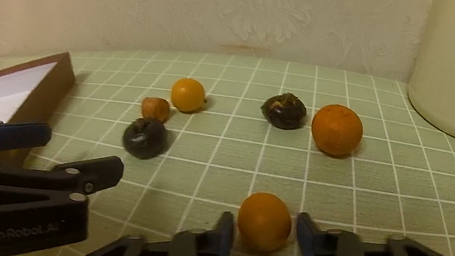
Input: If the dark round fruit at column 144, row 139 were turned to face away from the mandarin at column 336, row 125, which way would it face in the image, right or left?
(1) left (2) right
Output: (1)
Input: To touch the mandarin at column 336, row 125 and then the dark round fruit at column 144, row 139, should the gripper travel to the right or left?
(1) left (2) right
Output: (1)
